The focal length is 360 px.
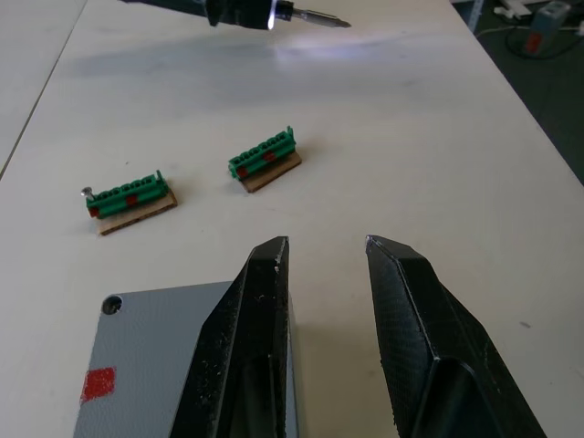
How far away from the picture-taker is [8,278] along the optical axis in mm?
209

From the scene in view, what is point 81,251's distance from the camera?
0.217m

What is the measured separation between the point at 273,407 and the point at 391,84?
28.1 cm

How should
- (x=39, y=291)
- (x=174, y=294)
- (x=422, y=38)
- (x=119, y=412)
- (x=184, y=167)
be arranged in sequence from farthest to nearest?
1. (x=422, y=38)
2. (x=184, y=167)
3. (x=39, y=291)
4. (x=174, y=294)
5. (x=119, y=412)

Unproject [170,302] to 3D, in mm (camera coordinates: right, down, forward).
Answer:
(-46, 31, 134)

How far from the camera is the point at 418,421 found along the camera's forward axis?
0.066 m

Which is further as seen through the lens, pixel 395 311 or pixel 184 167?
pixel 184 167

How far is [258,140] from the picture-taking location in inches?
10.30

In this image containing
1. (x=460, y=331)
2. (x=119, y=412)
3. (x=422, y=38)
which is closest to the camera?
(x=460, y=331)

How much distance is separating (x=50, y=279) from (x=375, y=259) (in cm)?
20.1

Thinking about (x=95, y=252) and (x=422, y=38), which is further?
(x=422, y=38)

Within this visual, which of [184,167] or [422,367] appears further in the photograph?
[184,167]

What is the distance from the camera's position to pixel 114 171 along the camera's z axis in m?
0.254

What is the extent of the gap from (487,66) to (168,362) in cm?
32.6

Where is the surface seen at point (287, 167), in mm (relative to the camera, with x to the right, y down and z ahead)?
(-3, -34, 241)

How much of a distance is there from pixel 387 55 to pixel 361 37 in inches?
1.39

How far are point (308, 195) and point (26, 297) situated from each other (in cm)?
17.5

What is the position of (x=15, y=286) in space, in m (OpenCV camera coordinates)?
(-0.160, 0.039, 0.206)

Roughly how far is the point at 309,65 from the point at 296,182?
0.134 m

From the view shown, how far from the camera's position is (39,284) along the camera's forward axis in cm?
20.6

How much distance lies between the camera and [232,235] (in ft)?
0.706

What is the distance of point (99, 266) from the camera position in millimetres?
210

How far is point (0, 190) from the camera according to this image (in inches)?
9.92
